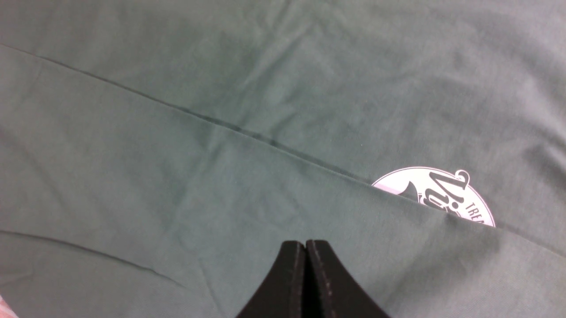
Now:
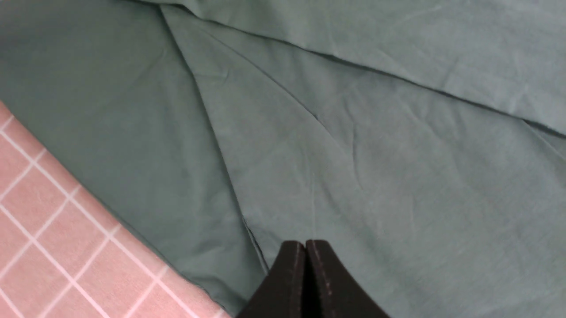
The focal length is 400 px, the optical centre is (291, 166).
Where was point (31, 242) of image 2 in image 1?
out of view
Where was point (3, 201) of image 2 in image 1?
out of view
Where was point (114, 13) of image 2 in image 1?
out of view
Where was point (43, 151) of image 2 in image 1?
out of view
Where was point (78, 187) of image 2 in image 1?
out of view
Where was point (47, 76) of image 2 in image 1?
out of view
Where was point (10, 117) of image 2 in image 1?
out of view
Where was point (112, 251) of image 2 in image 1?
out of view
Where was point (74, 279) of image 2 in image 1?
out of view
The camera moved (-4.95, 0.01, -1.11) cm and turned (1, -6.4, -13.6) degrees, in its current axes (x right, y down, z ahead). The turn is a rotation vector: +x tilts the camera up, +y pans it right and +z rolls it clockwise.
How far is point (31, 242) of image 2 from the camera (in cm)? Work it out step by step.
Match in image 1: out of view, so can't triangulate
Depth by eye ≈ 30.1 cm
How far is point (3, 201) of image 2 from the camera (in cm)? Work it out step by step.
Match in image 1: out of view, so can't triangulate
Depth by eye ≈ 31.9 cm
